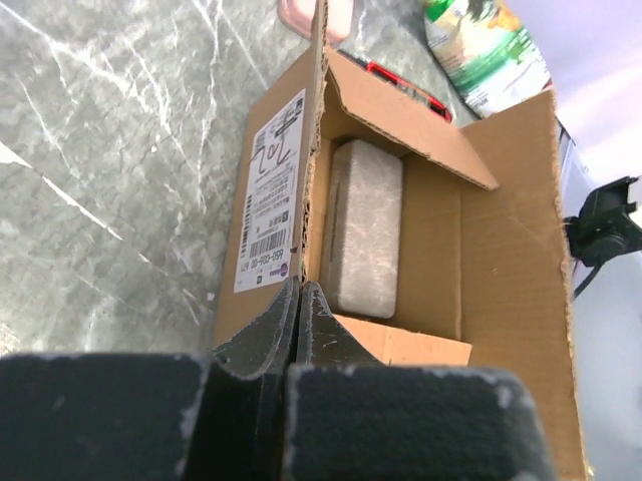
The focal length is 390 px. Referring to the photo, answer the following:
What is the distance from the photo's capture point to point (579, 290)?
2.029 feet

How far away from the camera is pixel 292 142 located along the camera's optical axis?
0.222 m

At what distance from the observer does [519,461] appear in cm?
2.9

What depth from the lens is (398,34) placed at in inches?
19.72

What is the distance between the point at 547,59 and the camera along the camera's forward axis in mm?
646

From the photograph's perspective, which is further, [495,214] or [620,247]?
[620,247]

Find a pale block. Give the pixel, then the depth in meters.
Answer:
(366,226), 0.336 meters

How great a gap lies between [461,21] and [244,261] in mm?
405

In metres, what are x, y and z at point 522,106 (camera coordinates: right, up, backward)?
(0.163, 0.110, -0.313)

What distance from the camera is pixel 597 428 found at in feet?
1.963

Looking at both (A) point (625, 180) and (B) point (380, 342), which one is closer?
(B) point (380, 342)

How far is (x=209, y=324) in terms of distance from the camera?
0.988ft

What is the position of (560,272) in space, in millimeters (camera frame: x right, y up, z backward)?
(163, -20, -264)

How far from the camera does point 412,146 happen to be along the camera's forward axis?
0.266 m

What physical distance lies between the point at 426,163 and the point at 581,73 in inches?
18.79

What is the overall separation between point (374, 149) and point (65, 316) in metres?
0.272

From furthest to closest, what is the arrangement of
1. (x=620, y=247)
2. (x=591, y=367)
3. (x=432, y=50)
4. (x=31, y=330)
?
(x=591, y=367) > (x=432, y=50) > (x=620, y=247) > (x=31, y=330)

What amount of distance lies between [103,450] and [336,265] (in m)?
0.292
